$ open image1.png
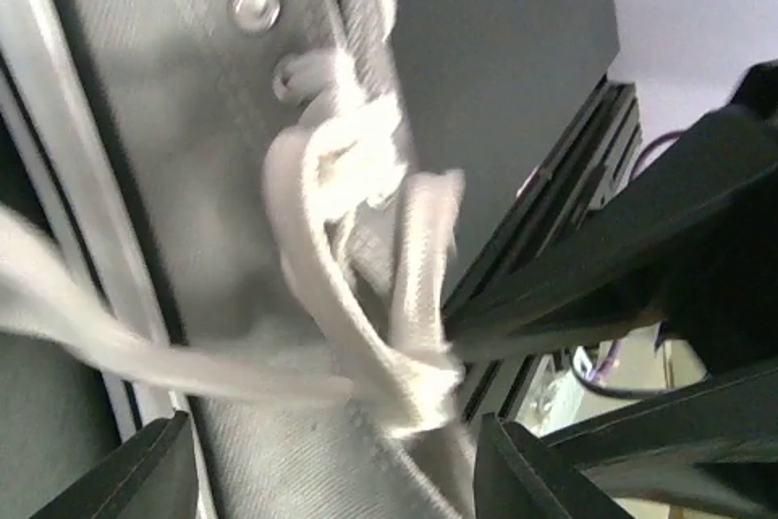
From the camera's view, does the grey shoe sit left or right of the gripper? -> Left
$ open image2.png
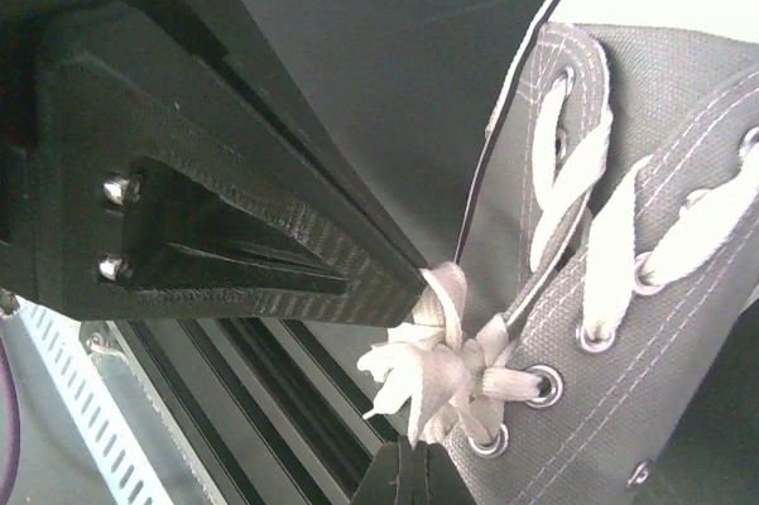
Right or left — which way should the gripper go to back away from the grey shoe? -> Left
